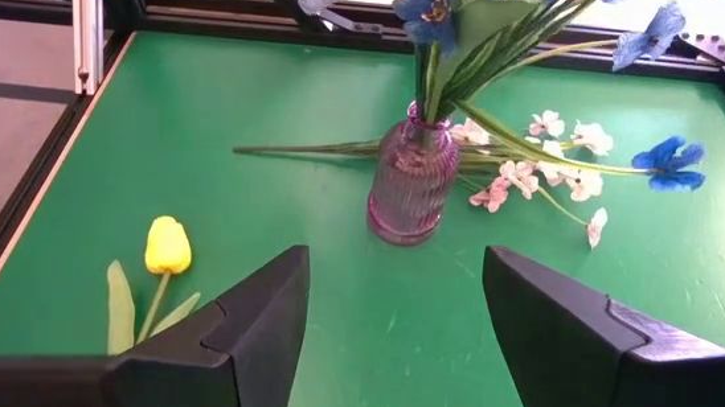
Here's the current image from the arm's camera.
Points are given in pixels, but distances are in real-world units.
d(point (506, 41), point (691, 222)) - 33.4 cm
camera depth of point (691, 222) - 40.4 cm
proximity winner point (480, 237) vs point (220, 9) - point (480, 237)
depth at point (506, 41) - 20.1 cm
